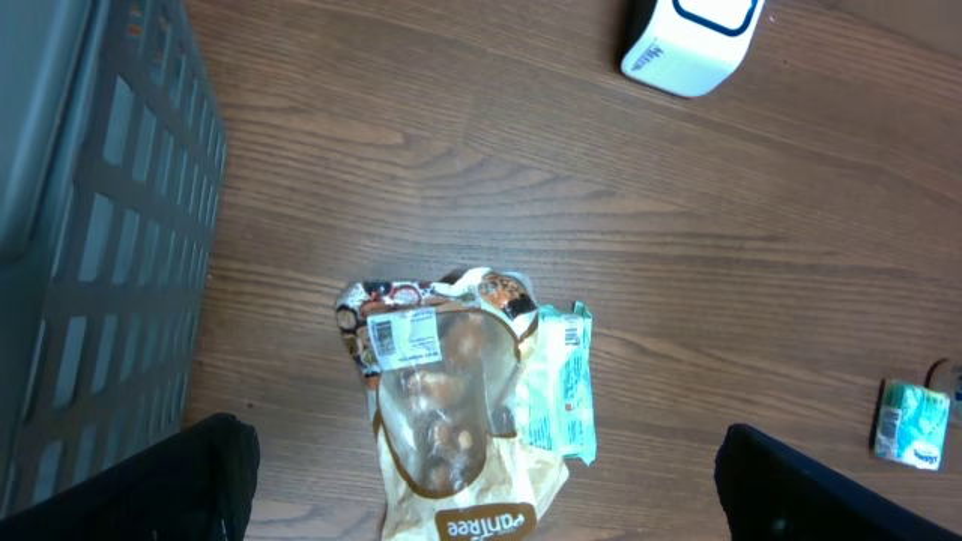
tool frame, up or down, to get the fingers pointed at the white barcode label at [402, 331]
Down.
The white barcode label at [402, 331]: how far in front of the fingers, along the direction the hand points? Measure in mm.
218 mm.
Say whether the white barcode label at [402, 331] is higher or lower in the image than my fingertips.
Higher.
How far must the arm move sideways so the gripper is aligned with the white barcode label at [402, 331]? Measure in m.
Left: 0.057 m.
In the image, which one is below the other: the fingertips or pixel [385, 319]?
The fingertips.
